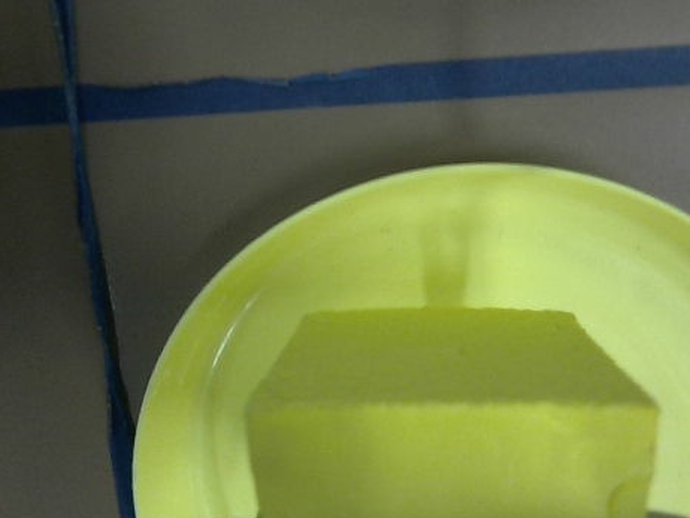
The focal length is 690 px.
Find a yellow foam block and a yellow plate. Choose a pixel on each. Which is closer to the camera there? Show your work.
Yellow foam block: at (436, 447), depth: about 10.1 cm
Yellow plate: at (680, 308), depth: about 19.1 cm
Depths: 10.1 < 19.1
Closer to the camera: yellow foam block
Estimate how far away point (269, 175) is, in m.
0.20
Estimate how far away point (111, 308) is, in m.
0.21
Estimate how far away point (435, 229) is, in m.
0.19
